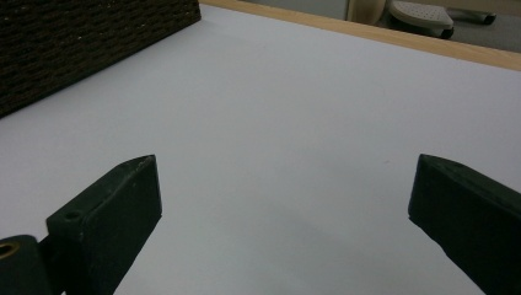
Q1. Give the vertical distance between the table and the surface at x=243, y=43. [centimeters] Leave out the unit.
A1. 0.0

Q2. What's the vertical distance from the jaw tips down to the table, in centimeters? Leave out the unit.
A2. 10.9

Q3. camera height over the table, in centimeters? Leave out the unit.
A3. 19.5

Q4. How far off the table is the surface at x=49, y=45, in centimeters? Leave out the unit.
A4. 5.9

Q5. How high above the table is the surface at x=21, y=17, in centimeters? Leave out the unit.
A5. 9.6

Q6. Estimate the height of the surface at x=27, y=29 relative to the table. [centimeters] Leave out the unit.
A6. 8.3

